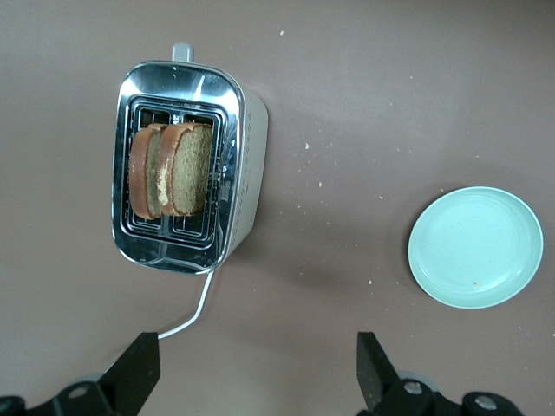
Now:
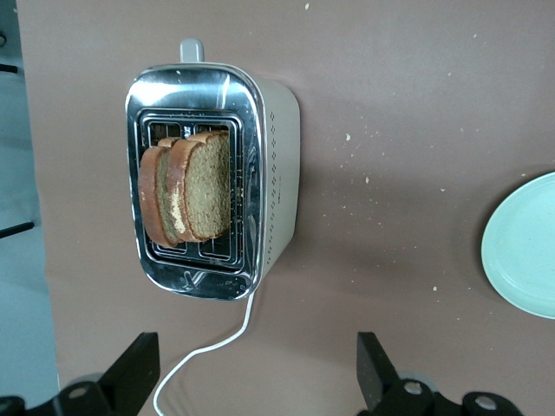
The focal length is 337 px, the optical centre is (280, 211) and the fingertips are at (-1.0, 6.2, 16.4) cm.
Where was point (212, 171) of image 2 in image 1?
[194, 155]
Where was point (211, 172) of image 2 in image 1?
[193, 156]
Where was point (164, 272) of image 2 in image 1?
[136, 245]
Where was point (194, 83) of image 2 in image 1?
[188, 79]
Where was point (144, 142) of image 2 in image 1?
[132, 125]
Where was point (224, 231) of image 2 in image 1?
[196, 212]
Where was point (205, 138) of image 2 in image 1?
[193, 126]
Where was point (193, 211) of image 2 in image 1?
[176, 187]
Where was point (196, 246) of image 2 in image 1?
[171, 222]
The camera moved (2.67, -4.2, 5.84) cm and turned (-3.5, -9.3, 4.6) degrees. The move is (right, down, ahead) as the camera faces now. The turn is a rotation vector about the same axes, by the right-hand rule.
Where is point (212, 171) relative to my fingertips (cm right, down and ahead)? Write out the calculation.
Match in image 1: (194, 155)
Lens distortion: small
Without the rotation = (194, 155) rotated by (3.5, 9.3, -4.6) degrees = (245, 140)
Parallax in x = 245 - 212 = 33 px
Pixels from centre = 245 - 280 = -35 px
Depth = (focal length * move right - pixels from centre * move ahead) / parallax = (337 * 2.67 - (-35) * 5.84) / 33 = (899.79 - (-204.4)) / 33 = 1104.19 / 33 = 33.5 cm
Right of the camera = (x - centre x) * depth / focal length = (212 - 280) * 33.5 / 337 = -6.8 cm
Down from the camera = (y - centre y) * depth / focal length = (171 - 211) * 33.5 / 337 = -4.0 cm
Offset = (right, down, depth) - fingertips = (-6.8, -4.0, 33.5) - (-1.0, 6.2, 16.4) = (-5.8, -10.2, 17.1) cm
Would the fingertips close on that exact spot? no
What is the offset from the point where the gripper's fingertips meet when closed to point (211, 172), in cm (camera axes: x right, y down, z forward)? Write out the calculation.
Match in image 1: (193, 156)
Lens distortion: small
Without the rotation = (193, 156) rotated by (3.5, 9.3, -4.6) degrees = (244, 141)
Parallax in x = 244 - 211 = 33 px
Pixels from centre = 244 - 280 = -36 px
Depth = (focal length * move right - pixels from centre * move ahead) / parallax = (337 * 2.67 - (-36) * 5.84) / 33 = (899.79 - (-210.24)) / 33 = 1110.03 / 33 = 33.6 cm
Right of the camera = (x - centre x) * depth / focal length = (211 - 280) * 33.6 / 337 = -6.9 cm
Down from the camera = (y - centre y) * depth / focal length = (172 - 211) * 33.6 / 337 = -3.9 cm
Offset = (right, down, depth) - fingertips = (-6.9, -3.9, 33.6) - (-1.0, 6.2, 16.4) = (-5.9, -10.1, 17.2) cm
Would the fingertips close on that exact spot? no
